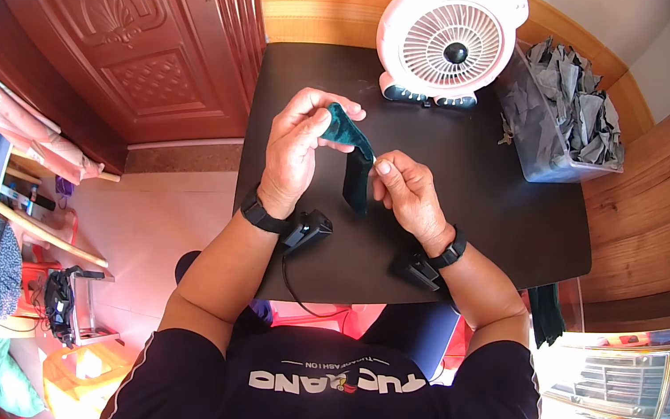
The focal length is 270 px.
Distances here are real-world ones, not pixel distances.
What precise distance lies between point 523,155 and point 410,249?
0.336 meters

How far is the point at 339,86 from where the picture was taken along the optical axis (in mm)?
460

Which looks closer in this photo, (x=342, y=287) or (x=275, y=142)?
(x=275, y=142)

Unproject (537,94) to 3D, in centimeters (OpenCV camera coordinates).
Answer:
(39.1, -20.9, 37.4)

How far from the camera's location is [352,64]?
0.485m

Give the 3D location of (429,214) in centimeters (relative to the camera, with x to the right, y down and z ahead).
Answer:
(11.3, 0.6, 31.2)

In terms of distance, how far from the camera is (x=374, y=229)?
41.7 centimetres

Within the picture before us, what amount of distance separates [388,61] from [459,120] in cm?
21.1

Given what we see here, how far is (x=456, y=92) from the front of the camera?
0.448 meters

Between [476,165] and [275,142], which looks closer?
[275,142]

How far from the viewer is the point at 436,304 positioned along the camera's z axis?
41.8 cm

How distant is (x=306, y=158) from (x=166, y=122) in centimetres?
109.4

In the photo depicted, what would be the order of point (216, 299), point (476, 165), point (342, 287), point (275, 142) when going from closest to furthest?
point (275, 142)
point (216, 299)
point (342, 287)
point (476, 165)

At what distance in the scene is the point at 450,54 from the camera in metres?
0.348

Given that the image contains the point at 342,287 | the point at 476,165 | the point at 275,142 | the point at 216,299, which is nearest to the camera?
the point at 275,142

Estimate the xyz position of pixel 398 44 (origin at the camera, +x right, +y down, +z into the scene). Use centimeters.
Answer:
(10.1, -25.2, 35.4)

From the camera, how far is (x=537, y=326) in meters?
0.547

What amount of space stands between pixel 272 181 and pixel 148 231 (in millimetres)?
1090

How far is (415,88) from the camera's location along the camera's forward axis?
44.2 centimetres

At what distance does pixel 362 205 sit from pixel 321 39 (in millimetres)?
377

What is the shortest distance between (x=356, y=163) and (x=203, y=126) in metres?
1.019

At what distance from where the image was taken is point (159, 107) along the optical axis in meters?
0.890
